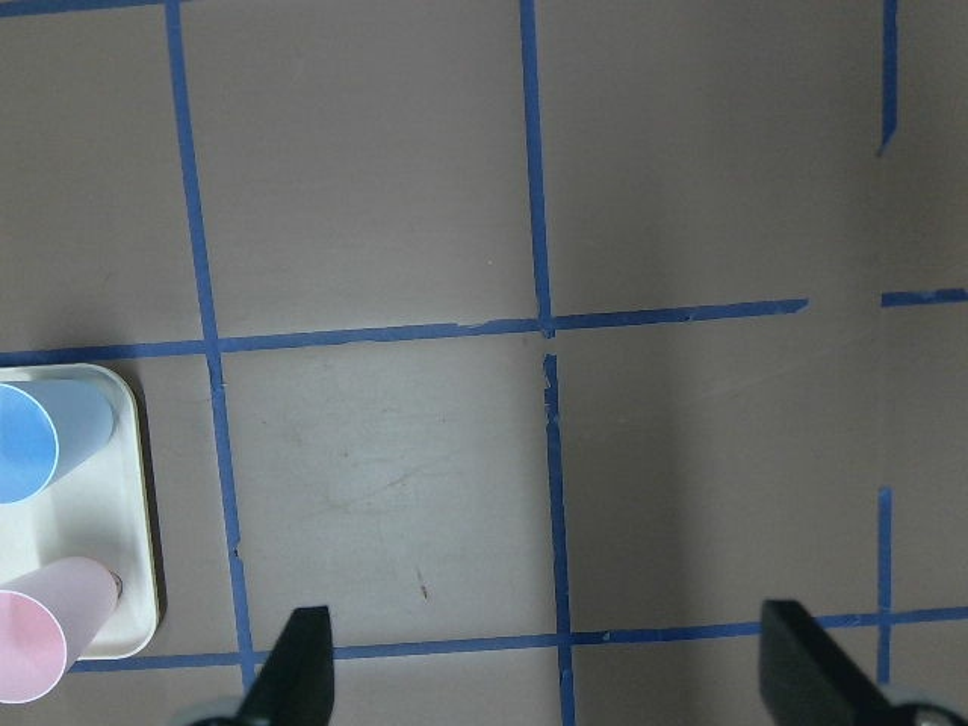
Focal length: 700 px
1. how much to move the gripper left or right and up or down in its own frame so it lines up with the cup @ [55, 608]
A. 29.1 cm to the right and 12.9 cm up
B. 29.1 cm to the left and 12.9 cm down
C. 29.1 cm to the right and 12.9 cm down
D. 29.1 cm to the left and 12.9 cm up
B
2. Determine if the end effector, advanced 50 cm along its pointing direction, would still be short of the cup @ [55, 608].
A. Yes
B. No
B
